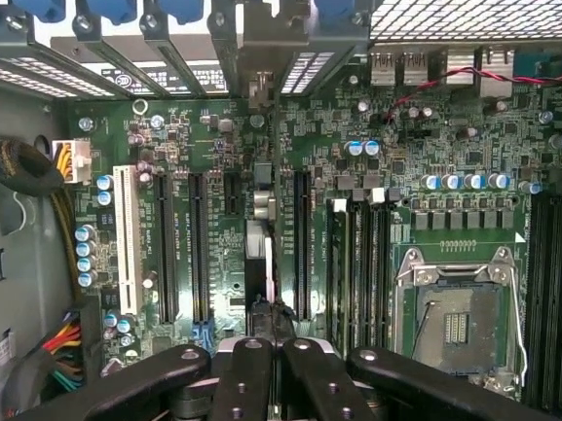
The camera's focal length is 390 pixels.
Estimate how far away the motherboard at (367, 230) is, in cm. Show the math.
True span ≈ 27.4 cm
Opposite edges: (76, 210), (528, 241)
Span in the image = sqrt((528 - 76)^2 + (241 - 210)^2) = 453 px
Distance = focal length * true span / span in the image = 390 * 27.4 / 453 = 23.6 cm
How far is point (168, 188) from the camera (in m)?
0.22
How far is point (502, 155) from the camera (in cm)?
22.7
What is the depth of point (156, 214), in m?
0.23
